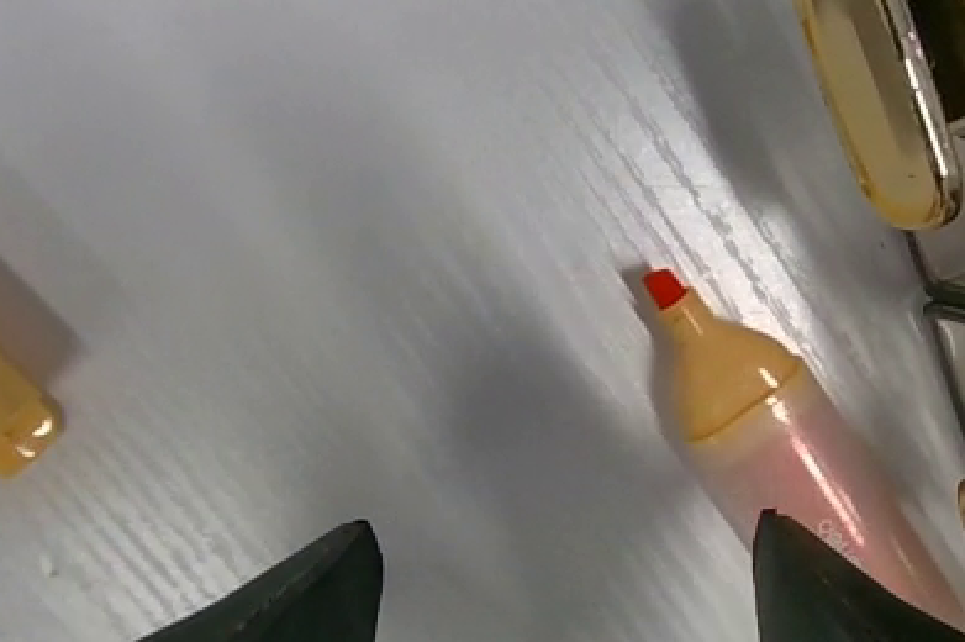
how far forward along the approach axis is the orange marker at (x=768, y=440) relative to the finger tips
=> approx. 0.022 meters
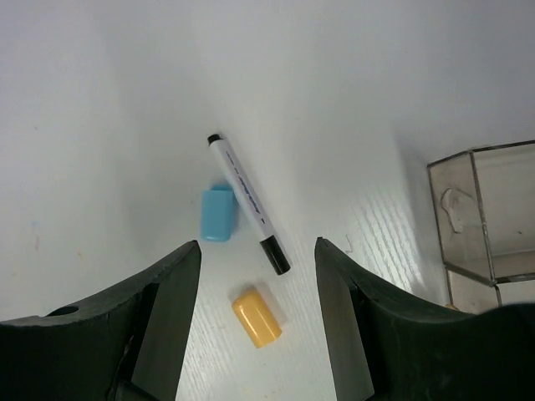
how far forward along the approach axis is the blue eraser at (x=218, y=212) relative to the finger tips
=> approx. 0.075 meters
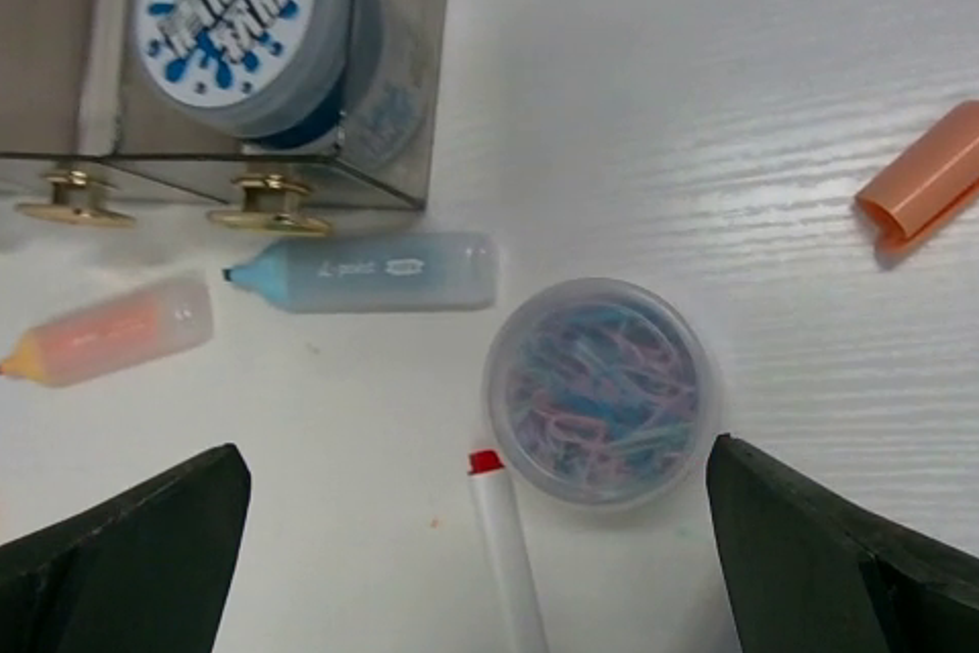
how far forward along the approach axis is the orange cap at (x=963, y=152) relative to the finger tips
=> approx. 0.093 meters
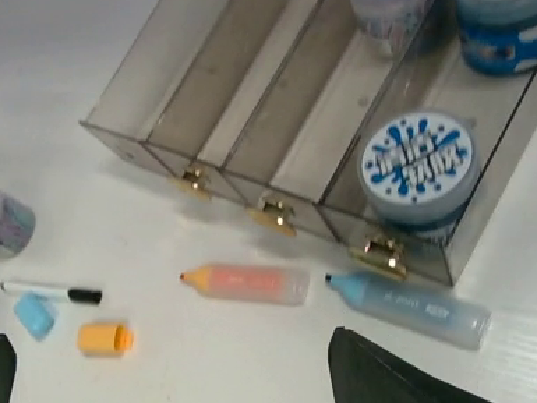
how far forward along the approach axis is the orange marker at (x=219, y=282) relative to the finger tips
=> approx. 0.177 meters
